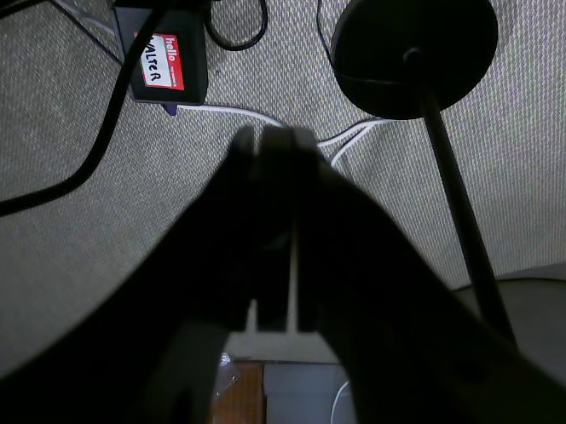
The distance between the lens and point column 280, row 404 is 51.2 inches.
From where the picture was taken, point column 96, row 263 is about 40.5 inches away.
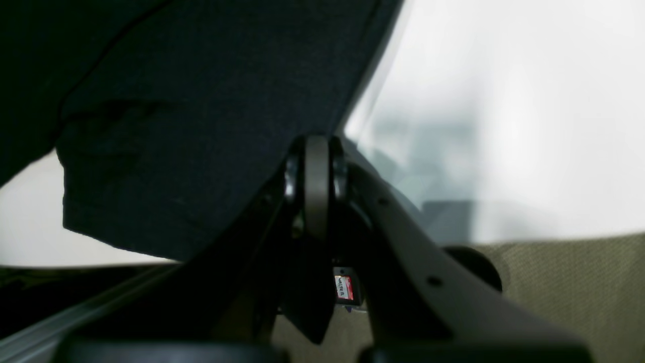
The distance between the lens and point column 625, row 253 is 25.2 inches.
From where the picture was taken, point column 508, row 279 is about 29.0 inches away.
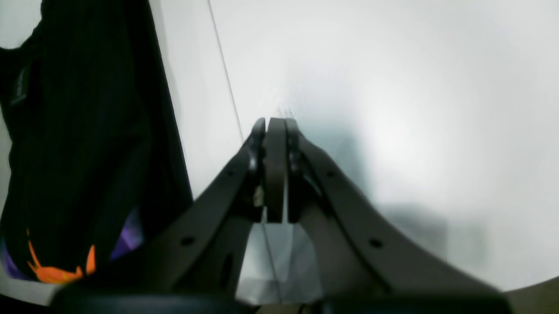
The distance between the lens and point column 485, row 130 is 4.8 inches.
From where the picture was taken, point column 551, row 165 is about 4.5 inches away.
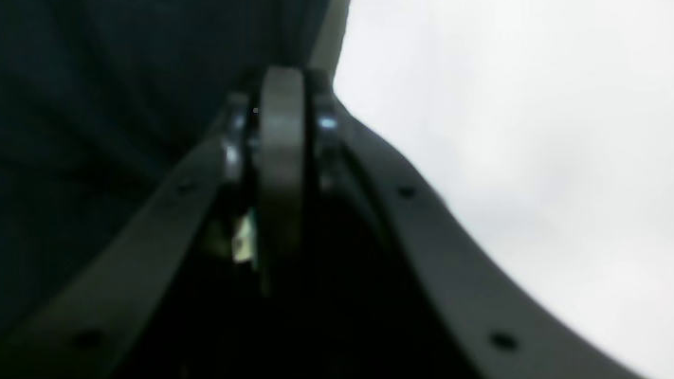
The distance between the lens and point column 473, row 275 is 2.7 inches.
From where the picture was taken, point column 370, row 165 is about 3.6 inches away.
